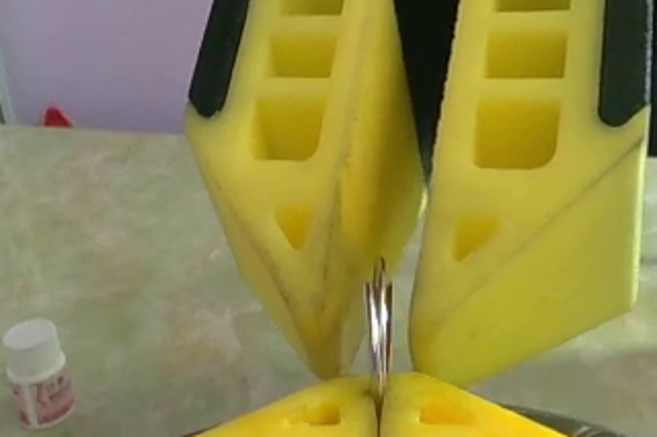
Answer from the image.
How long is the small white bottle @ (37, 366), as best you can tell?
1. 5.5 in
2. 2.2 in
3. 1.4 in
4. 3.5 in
2
